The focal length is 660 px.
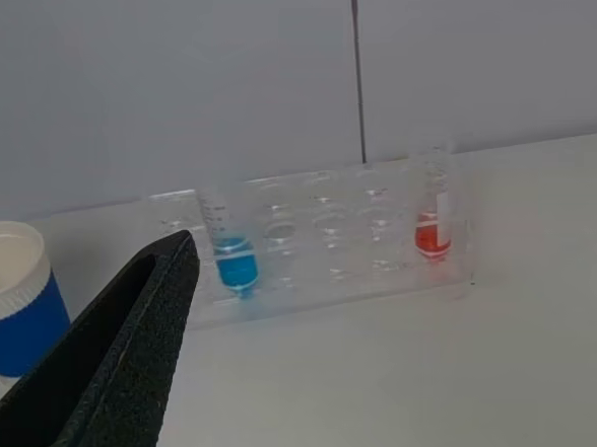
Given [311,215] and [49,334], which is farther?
[311,215]

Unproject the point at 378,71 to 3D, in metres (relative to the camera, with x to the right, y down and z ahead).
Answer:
(0.072, -0.134, 0.585)

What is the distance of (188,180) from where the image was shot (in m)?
0.636

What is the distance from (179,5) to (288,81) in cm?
10.7

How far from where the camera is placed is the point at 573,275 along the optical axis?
0.489m

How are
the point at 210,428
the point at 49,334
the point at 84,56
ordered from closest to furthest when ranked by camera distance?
the point at 210,428 → the point at 49,334 → the point at 84,56

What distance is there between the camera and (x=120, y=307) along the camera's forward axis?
10.3 cm

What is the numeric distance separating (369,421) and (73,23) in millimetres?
366

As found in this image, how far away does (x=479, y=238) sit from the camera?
0.535m

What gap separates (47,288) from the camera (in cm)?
46.5

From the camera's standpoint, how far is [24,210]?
63.7 cm

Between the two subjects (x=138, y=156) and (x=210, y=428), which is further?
(x=138, y=156)

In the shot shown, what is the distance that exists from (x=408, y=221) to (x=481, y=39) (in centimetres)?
18.1

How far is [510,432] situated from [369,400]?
0.310 feet

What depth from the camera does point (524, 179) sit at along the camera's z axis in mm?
589

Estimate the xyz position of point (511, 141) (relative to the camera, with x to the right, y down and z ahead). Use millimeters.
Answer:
(218, -85, 651)

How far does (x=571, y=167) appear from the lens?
0.595m

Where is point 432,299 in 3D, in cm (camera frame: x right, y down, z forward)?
(10.2, 5.8, 48.9)

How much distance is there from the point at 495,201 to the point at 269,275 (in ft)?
0.700

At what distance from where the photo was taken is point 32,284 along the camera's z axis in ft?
1.447

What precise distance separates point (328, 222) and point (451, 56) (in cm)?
18.8

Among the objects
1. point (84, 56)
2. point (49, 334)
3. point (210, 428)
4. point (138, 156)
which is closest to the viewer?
point (210, 428)

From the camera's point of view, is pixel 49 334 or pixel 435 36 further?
pixel 435 36
